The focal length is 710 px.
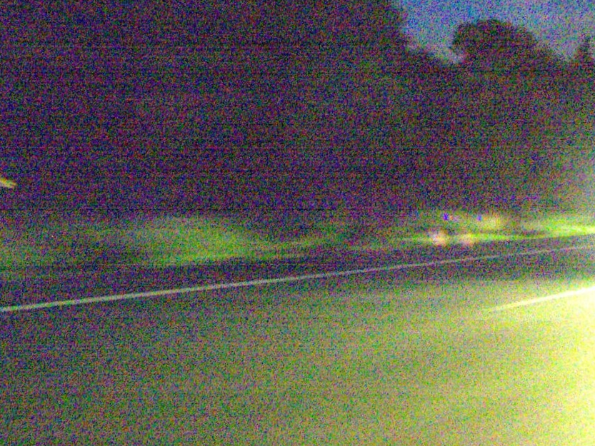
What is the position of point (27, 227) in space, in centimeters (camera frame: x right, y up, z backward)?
(-555, -10, -1407)

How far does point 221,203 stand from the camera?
20805 millimetres

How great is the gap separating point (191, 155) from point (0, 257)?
9986mm

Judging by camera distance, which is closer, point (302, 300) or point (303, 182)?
point (302, 300)

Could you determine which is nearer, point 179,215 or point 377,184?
point 179,215

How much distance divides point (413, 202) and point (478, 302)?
16762 mm

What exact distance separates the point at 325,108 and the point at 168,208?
11.2m

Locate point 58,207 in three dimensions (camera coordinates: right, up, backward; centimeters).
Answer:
(-585, 35, -1688)

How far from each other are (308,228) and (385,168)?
849 cm

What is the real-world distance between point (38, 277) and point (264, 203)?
439 inches

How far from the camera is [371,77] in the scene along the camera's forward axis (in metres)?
30.6

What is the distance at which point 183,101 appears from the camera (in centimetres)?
2182

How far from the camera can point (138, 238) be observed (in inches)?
602

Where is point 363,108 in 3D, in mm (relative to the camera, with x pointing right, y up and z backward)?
(2596, 4383, -28398)

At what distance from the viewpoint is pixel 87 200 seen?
17.5 m

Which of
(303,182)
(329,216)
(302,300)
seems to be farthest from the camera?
(303,182)

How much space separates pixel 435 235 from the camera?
22.6 meters

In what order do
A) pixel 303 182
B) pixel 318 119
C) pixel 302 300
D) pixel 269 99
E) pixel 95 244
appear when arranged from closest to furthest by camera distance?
pixel 302 300, pixel 95 244, pixel 303 182, pixel 318 119, pixel 269 99

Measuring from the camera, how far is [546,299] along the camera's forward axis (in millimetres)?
10658

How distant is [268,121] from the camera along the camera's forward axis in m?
26.6

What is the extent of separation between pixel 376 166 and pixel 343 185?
307cm

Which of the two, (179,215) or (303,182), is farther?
(303,182)

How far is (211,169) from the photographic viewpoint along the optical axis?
877 inches
